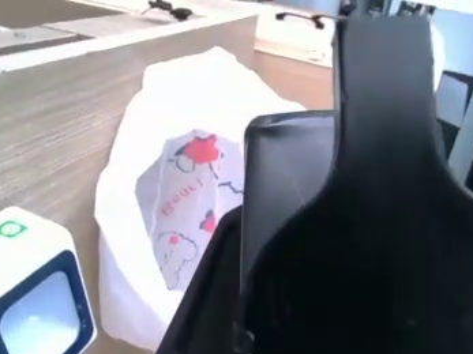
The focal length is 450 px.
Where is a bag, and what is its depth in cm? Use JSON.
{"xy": [169, 185], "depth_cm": 57.4}
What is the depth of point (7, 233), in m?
0.305
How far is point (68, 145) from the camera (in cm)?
38.3
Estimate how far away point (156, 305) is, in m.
0.451
